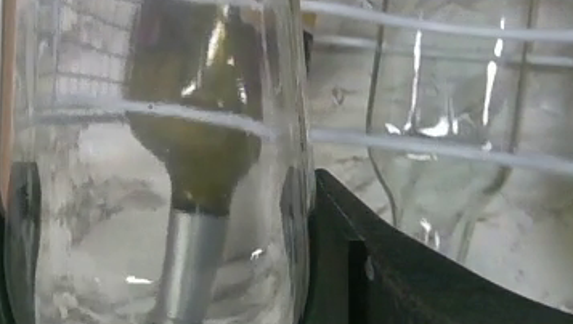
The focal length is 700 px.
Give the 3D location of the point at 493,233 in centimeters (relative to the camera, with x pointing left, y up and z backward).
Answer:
(-8.8, -3.0, -32.0)

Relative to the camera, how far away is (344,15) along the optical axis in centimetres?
32.5

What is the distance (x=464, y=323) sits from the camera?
0.07 metres

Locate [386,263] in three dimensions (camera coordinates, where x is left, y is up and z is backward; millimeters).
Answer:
(-13, -13, -96)

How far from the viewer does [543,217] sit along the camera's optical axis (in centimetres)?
31.6

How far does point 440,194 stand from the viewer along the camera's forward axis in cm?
32.3

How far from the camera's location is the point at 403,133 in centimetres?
32.4

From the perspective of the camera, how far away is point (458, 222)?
0.32 meters

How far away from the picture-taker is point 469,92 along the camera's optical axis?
319mm

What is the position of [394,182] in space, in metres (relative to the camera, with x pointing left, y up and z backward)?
(-0.047, -0.008, -0.327)

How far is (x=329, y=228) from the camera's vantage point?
4.52 inches

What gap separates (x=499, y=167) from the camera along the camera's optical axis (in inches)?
12.53
